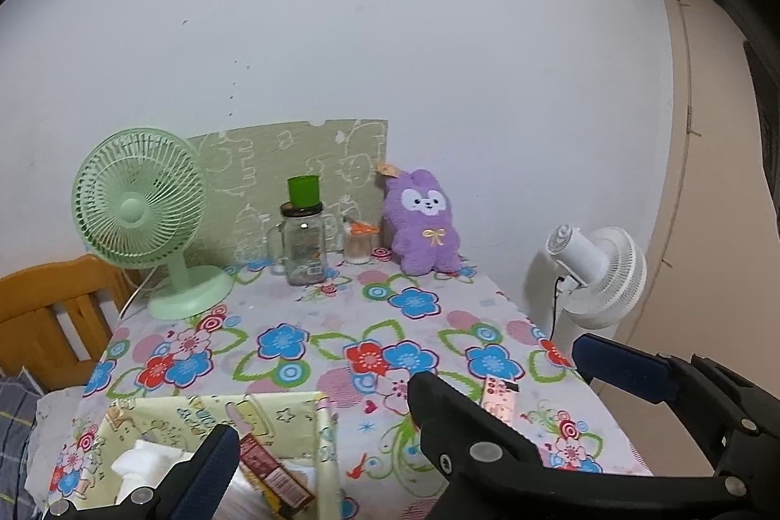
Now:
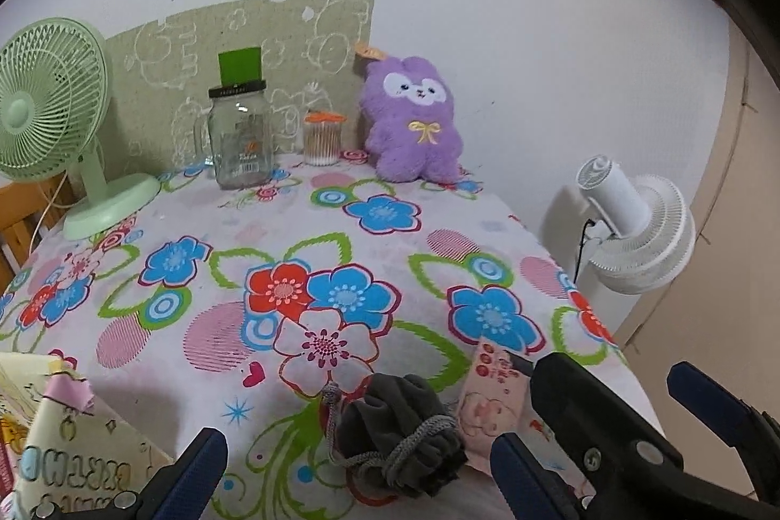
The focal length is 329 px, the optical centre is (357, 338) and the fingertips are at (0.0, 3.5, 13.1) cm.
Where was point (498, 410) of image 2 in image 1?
[501, 409]
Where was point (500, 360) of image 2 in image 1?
[499, 385]
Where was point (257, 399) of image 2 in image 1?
[375, 418]
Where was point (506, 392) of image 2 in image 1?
[504, 400]
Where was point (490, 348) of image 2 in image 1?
[493, 379]
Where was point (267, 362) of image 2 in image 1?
[375, 399]
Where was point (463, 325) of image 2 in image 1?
[476, 369]
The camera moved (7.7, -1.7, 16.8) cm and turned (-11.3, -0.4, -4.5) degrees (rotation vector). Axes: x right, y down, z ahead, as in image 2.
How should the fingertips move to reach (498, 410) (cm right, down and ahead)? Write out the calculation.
In image 1: (501, 409)
Lens distortion: too large to triangulate
Depth by eye ~ 17.5 cm
Right of the camera ~ 8.1 cm
Down from the camera ~ 4.2 cm
Offset = (right, down, depth) - fingertips = (8.1, 4.2, 17.5) - (0.0, 3.5, 13.1) = (8.1, 0.7, 4.4) cm
Between the fingers? no
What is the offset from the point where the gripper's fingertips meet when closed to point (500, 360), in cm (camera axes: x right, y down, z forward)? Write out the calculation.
In image 1: (499, 385)
Lens distortion: too large to triangulate
Depth by eye ~ 19.9 cm
Right of the camera ~ 9.3 cm
Down from the camera ~ 1.5 cm
Offset = (right, down, depth) - fingertips = (9.3, 1.5, 19.9) - (0.0, 3.5, 13.1) = (9.3, -2.0, 6.8) cm
Between the fingers? no
